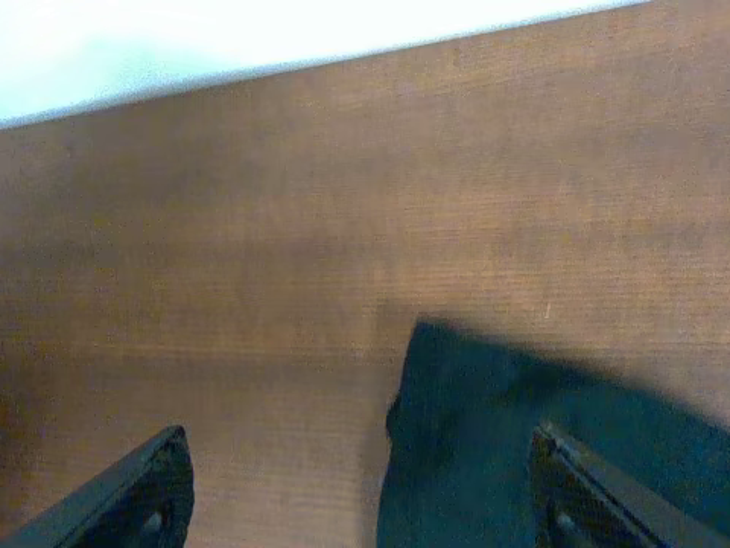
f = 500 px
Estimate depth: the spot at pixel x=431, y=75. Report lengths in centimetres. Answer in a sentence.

In this image, the depth of the spot at pixel x=431, y=75 is roughly 21.9 cm.

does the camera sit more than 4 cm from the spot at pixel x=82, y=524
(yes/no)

Yes.

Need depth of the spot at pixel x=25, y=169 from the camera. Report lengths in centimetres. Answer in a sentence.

The camera sees the spot at pixel x=25, y=169 at a depth of 28.6 cm.

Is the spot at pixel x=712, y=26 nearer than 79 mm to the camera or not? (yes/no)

No.

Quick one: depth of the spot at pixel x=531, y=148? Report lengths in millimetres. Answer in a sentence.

The distance between the lens and the spot at pixel x=531, y=148 is 192 mm.

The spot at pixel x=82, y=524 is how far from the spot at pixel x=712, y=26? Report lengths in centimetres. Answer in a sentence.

The segment joining the spot at pixel x=712, y=26 and the spot at pixel x=82, y=524 has a length of 24.4 cm.

